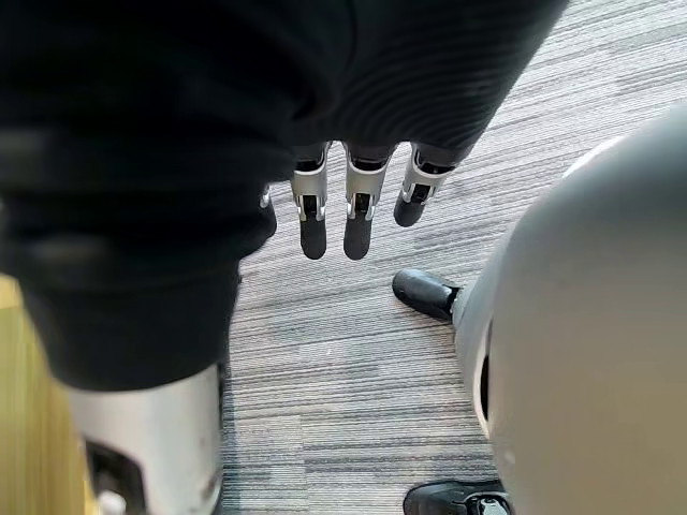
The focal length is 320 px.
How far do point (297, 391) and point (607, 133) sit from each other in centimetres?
67.3

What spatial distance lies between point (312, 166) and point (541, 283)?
0.09 meters

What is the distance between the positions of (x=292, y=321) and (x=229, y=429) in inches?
9.94

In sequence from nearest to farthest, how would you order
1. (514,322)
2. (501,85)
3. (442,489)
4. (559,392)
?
(501,85) → (559,392) → (514,322) → (442,489)

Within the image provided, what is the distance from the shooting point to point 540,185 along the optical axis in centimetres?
52.1

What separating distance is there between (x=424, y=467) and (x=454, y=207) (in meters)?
0.43

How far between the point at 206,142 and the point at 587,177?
122mm

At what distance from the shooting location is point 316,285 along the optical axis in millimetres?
622

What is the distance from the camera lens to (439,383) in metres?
0.53

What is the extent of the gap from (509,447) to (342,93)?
15.2 centimetres

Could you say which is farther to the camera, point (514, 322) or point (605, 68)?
point (605, 68)

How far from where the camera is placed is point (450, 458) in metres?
0.51

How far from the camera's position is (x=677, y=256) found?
0.274 feet

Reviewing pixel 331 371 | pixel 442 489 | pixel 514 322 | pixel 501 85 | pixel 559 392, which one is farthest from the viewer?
pixel 331 371

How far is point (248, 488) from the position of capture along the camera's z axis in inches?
24.10

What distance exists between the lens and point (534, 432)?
0.11m

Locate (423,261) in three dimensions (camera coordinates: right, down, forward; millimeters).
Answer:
(155, -15, 564)

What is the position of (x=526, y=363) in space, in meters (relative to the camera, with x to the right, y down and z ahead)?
(0.068, 0.033, 0.114)

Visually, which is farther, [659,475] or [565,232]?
[565,232]

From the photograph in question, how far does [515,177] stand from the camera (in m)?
0.54

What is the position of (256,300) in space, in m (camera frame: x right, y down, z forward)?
(-0.161, 0.064, 0.659)

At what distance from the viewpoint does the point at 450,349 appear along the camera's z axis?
1.748 ft
